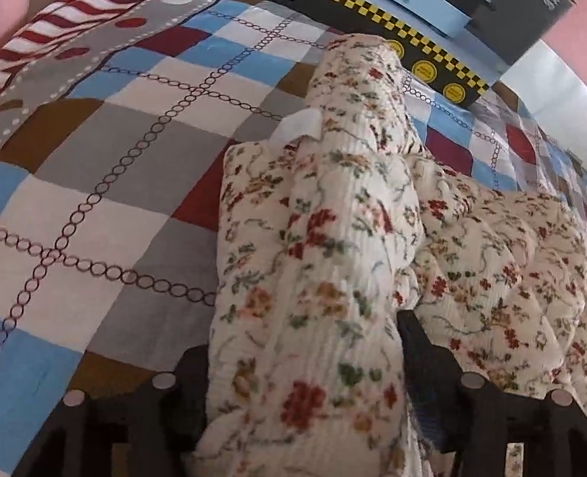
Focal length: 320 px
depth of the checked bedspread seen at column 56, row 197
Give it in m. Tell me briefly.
That's 0.138 metres.
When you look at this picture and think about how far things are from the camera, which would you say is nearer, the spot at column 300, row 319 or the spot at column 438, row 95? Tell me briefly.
The spot at column 300, row 319 is nearer.
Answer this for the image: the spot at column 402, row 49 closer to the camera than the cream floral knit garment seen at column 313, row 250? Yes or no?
no
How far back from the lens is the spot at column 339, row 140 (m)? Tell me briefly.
Depth: 0.113 metres.
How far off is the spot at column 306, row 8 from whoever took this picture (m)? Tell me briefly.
0.343 metres or so.
